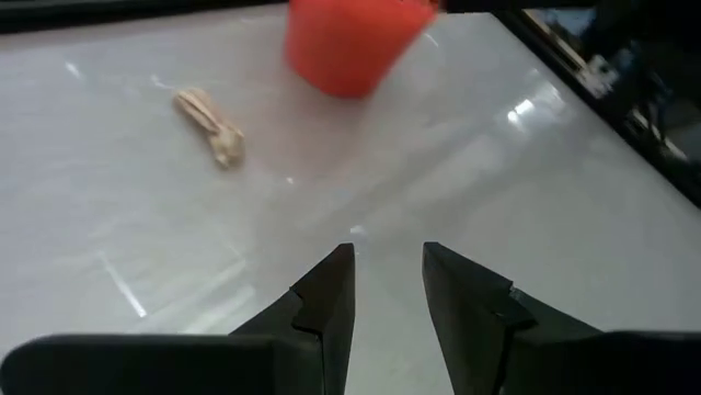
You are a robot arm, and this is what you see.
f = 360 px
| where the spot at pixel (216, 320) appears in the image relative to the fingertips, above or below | below |
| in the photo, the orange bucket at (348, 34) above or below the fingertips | above |
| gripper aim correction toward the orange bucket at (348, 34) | 0.6 in to the left, 3.4 in up |
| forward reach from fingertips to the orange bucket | 9.7 in |
